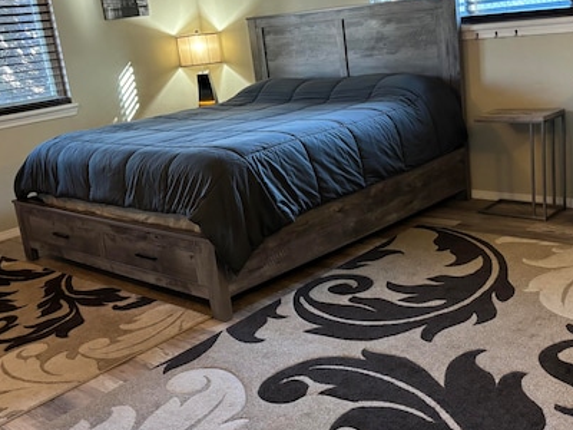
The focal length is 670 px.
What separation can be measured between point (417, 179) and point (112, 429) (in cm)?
224

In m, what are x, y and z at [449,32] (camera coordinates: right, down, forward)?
(1.00, -1.12, 3.99)

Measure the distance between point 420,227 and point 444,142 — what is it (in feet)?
1.79

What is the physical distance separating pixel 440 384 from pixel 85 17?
3869 millimetres

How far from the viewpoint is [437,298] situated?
9.31 feet

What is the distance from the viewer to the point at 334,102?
4155mm

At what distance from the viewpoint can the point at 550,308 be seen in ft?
8.56

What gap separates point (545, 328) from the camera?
246 centimetres

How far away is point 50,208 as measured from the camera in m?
3.80

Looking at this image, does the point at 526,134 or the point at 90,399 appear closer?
the point at 90,399

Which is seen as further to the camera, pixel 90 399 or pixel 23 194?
pixel 23 194

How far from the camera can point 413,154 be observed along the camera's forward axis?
12.2ft

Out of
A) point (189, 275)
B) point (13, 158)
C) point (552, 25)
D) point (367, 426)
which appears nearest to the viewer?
point (367, 426)

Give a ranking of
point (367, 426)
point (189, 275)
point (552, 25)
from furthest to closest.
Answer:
point (552, 25) → point (189, 275) → point (367, 426)

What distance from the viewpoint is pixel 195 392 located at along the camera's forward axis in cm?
238

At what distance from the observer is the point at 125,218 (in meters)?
3.34

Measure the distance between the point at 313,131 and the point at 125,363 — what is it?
1379 millimetres

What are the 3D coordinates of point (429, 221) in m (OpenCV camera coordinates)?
(0.85, 0.04, 3.92)

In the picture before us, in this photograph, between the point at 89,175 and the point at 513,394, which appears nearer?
the point at 513,394

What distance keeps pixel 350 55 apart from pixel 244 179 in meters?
2.01

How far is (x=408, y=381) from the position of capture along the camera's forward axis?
2239 mm

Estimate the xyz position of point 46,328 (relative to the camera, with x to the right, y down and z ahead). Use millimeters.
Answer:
(-1063, 504, 3096)

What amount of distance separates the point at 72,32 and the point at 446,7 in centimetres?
263
